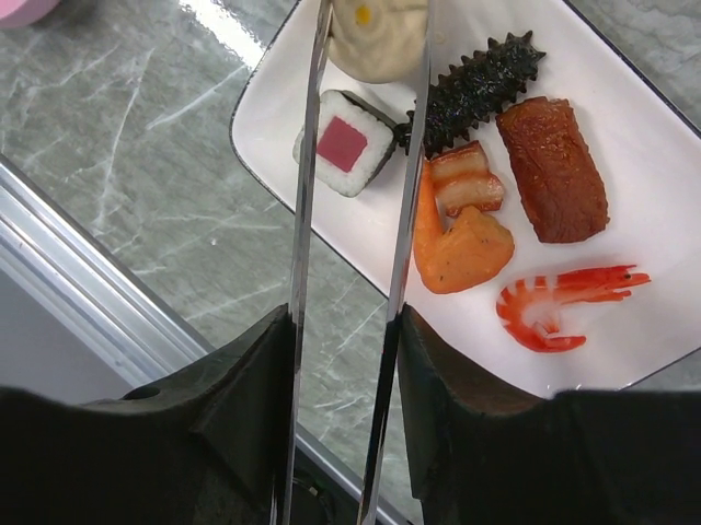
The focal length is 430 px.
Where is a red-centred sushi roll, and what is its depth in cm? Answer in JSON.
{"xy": [348, 142], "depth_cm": 21.0}
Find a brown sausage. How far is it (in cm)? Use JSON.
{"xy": [553, 170], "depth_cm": 19.8}
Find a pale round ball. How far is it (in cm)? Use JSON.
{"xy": [378, 39], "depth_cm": 17.4}
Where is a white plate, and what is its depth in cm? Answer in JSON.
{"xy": [658, 220], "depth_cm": 20.3}
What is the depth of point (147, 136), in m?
0.280
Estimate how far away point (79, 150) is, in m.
0.299
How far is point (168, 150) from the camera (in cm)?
27.9
